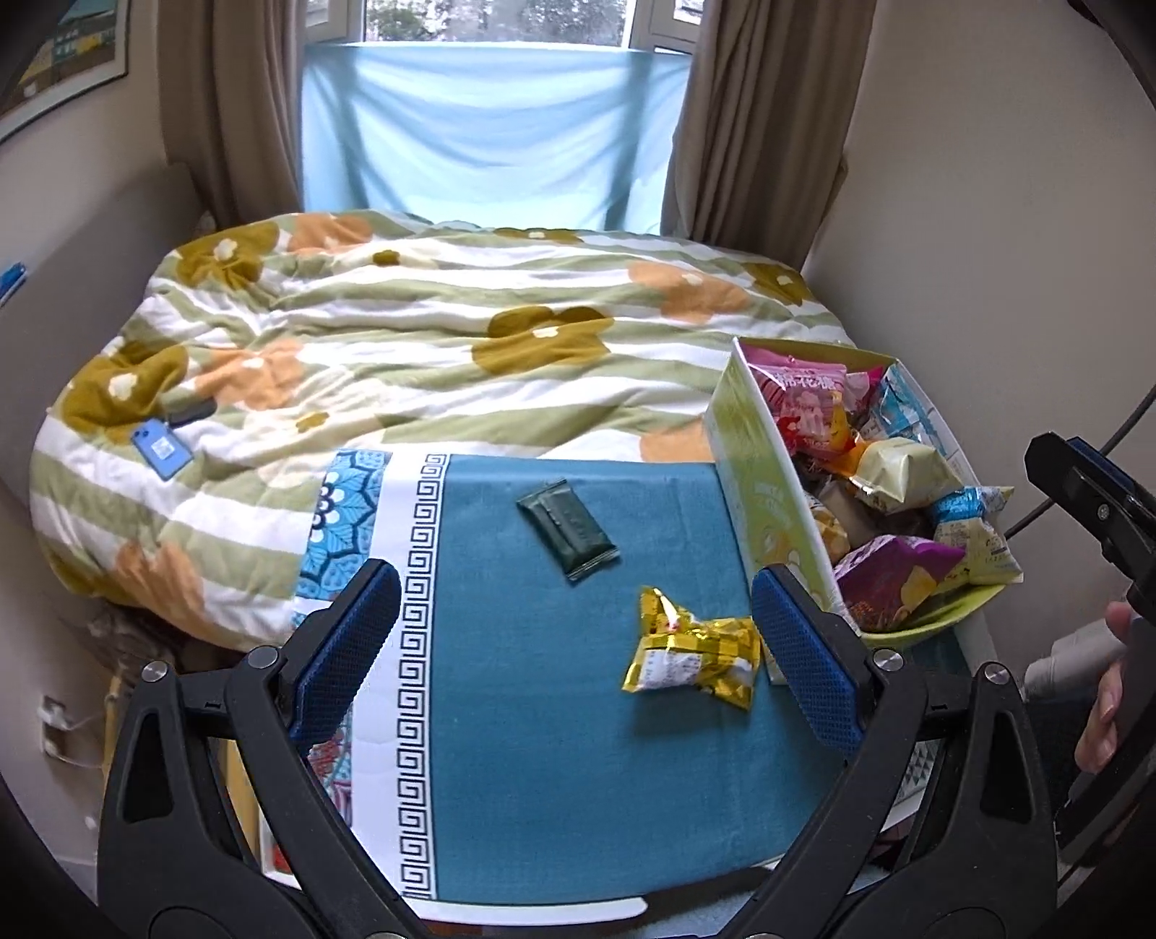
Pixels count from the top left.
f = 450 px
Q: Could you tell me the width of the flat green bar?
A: I'd estimate 5.0 centimeters.
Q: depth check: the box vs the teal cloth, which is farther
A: The box is farther.
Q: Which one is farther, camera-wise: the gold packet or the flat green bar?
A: The more distant is the flat green bar.
